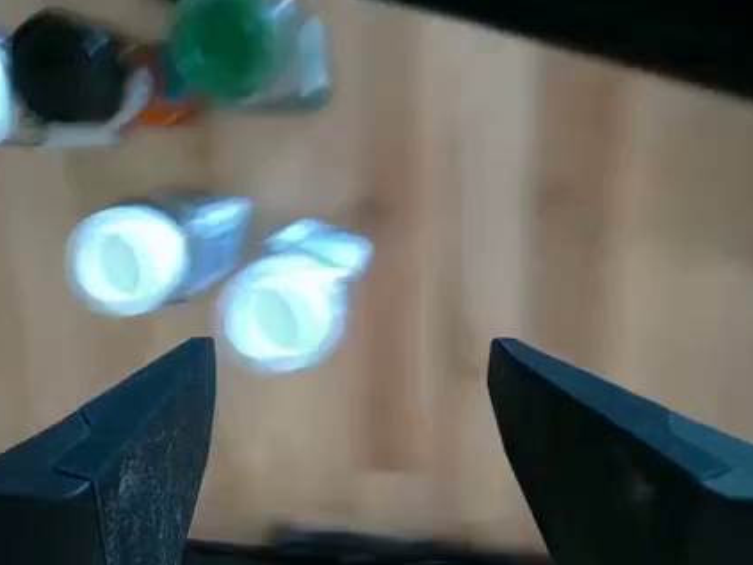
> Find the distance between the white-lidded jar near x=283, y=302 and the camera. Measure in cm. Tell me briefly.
Somewhere near 21.9 cm.
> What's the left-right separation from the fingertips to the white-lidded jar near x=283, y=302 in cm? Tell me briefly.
Best guess: 1.6 cm to the left.
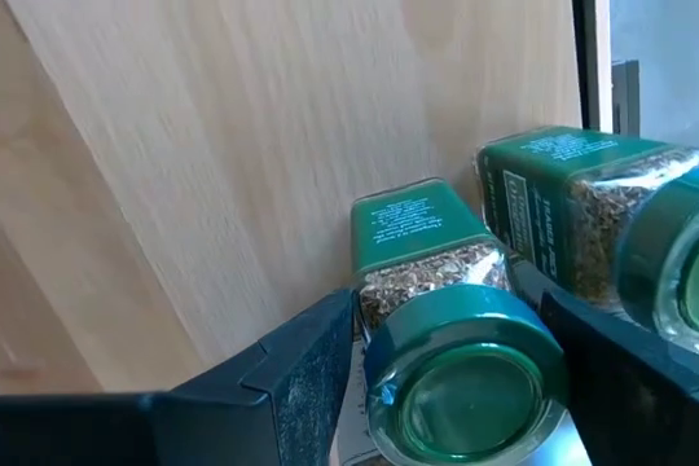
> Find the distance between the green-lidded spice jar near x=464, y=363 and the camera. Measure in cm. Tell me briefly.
Somewhere near 8.0 cm.
